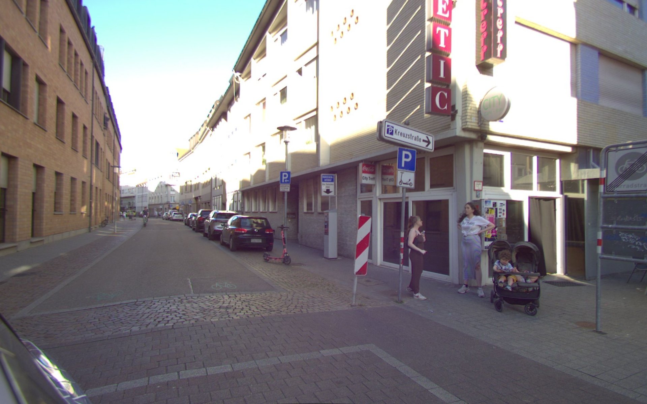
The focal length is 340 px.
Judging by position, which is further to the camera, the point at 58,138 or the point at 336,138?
the point at 58,138

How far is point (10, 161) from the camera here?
1270 cm

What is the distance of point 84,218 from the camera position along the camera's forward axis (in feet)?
76.2

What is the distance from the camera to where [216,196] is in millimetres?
38099

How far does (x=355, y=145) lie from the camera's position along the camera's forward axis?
11.0 meters

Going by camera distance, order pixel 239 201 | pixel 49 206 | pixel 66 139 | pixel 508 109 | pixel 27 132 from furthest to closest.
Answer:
pixel 239 201, pixel 66 139, pixel 49 206, pixel 27 132, pixel 508 109

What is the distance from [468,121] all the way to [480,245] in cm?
240

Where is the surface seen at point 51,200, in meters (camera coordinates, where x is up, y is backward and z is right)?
(0.01, -16.49, -13.08)

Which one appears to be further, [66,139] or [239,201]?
[239,201]

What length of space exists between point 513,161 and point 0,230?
1709 centimetres

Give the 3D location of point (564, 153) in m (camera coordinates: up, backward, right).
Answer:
(1.19, -8.62, 6.31)

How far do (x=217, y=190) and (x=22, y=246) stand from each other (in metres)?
23.8

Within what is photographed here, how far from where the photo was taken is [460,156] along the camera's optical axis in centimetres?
733

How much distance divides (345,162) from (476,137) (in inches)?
180

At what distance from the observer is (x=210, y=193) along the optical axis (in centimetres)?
4223

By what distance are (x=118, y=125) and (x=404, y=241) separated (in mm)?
57373

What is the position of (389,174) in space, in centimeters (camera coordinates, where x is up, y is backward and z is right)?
(78, -1023, 216)

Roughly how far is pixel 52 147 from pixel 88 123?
866 cm

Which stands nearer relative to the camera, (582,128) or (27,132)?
(582,128)

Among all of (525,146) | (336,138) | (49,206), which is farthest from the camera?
(49,206)

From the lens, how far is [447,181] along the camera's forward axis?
7.98 m

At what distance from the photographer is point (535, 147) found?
26.7 feet

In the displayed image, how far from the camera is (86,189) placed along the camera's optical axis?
2369cm
